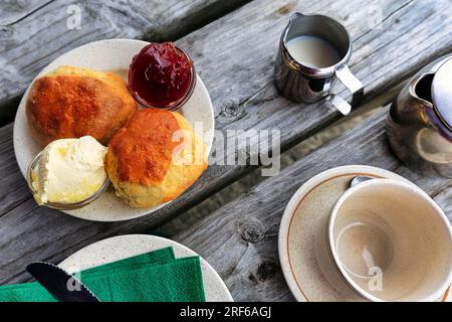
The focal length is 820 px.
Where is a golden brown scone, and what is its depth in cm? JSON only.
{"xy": [78, 105], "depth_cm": 74.0}
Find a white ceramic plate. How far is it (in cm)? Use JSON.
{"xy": [117, 63], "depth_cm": 79.6}
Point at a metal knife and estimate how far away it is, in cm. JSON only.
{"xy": [60, 283], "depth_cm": 70.9}
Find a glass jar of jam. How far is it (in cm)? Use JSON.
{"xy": [162, 76], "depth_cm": 76.8}
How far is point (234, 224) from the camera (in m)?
0.799
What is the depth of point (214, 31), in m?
0.845
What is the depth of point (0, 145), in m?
0.800
